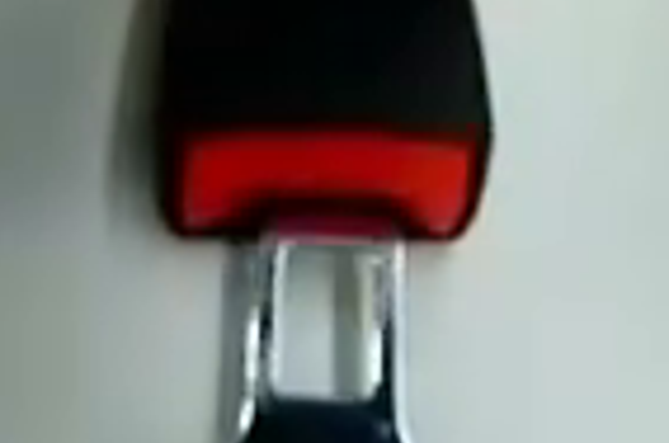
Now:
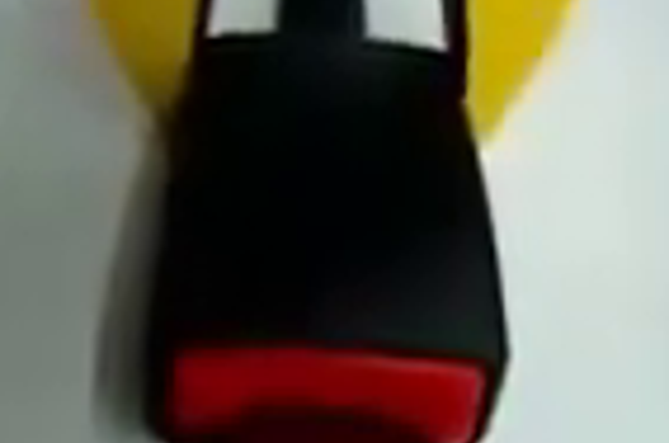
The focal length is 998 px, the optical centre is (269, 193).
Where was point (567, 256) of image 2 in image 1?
[553, 62]
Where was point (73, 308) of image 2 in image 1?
[77, 109]
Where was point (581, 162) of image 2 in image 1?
out of view
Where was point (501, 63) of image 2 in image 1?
out of view
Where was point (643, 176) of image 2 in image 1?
out of view
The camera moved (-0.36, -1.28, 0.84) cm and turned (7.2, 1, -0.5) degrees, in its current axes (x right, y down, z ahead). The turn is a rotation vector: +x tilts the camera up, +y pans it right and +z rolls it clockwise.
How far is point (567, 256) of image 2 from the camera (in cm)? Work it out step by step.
Match in image 1: (553, 62)
Lens distortion: too large to triangulate
Depth by eye ~ 17.5 cm
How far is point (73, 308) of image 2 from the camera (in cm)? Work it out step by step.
Match in image 1: (77, 109)
Lens distortion: small
Corrected for the turn = (77, 109) rotated by (-7.2, -1, 0.5) degrees = (60, 233)
Disparity in y = 233 - 308 = -75 px
Pixels from centre = 233 - 193 = 40 px
Depth = (focal length * move down - pixels from centre * move ahead) / disparity = (998 * (-1.28) - 40 * 0.84) / (-75) = (-1277.44 - 33.6) / (-75) = -1311.04 / (-75) = 17.5 cm
